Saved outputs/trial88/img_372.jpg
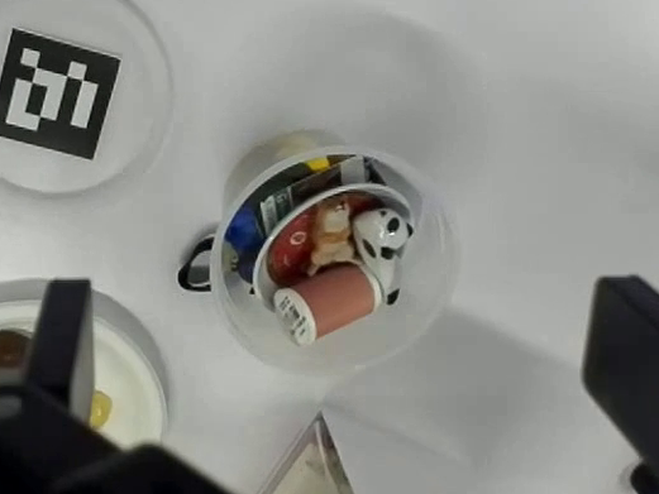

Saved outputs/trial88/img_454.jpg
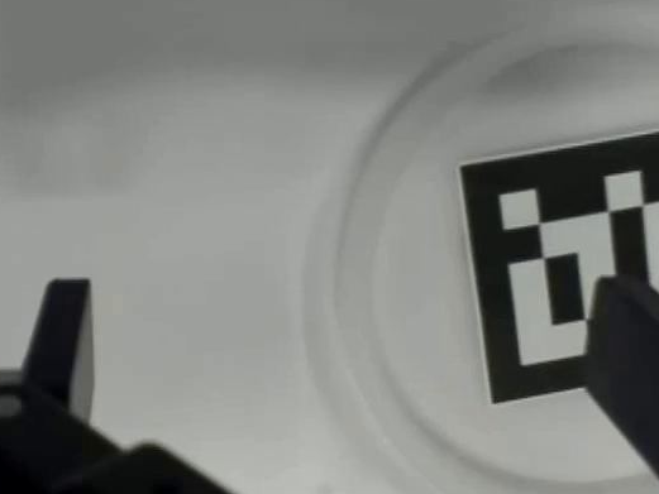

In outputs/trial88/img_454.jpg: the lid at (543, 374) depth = 225 mm
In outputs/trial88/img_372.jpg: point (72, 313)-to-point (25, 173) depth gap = 323 mm
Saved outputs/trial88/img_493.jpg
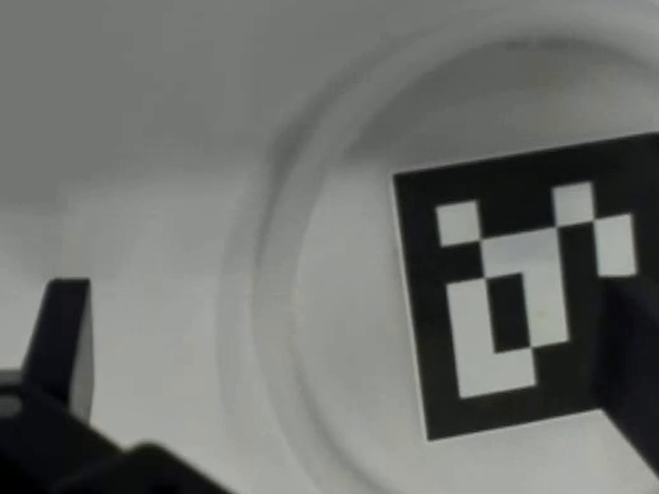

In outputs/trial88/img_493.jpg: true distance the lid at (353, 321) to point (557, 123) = 57 mm
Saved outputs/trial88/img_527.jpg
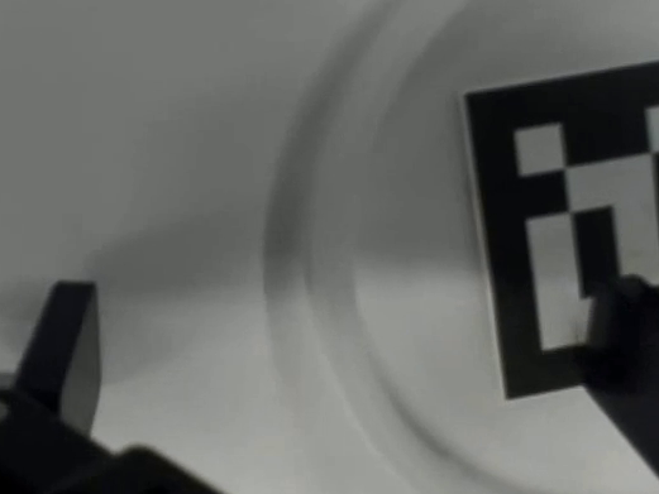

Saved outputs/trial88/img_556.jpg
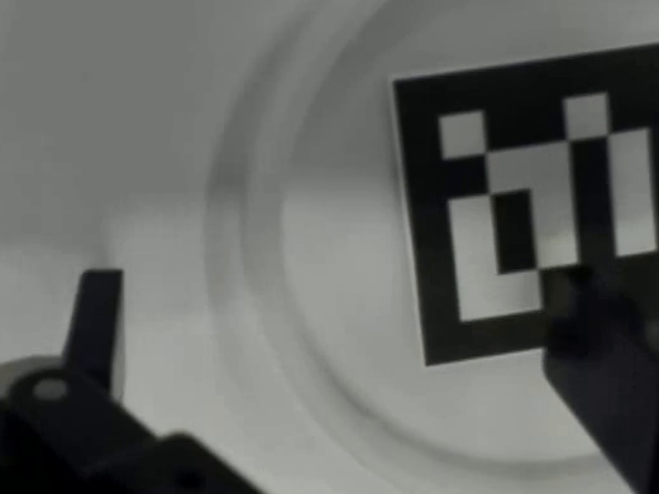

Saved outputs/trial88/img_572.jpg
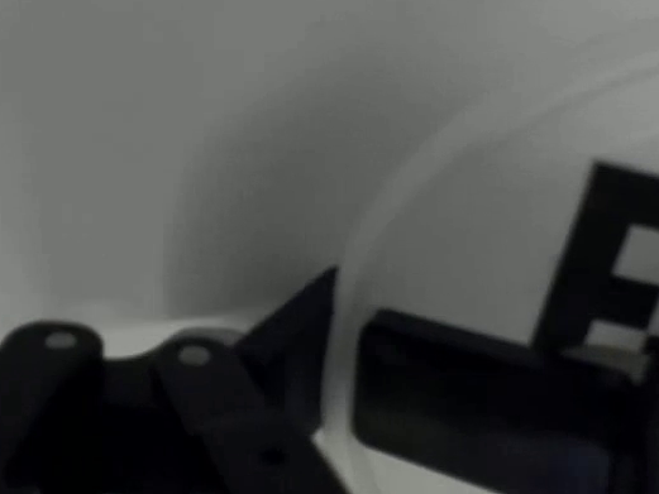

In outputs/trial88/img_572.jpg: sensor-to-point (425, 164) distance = 164 mm
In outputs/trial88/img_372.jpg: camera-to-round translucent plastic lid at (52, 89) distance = 447 mm
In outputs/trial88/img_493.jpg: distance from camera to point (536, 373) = 203 mm
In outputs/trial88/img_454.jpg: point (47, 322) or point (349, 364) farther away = point (349, 364)
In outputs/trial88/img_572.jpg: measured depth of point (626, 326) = 174 mm
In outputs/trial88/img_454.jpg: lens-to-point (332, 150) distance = 205 mm
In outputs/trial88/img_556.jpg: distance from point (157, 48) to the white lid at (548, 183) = 79 mm
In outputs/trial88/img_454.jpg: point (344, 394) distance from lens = 216 mm
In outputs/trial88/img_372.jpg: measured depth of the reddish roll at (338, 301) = 442 mm
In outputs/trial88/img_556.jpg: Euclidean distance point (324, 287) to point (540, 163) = 48 mm
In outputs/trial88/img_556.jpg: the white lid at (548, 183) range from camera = 187 mm
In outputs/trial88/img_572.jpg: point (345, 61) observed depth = 160 mm
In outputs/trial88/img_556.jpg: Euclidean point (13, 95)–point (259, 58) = 46 mm
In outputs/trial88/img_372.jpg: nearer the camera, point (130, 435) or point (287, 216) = point (287, 216)
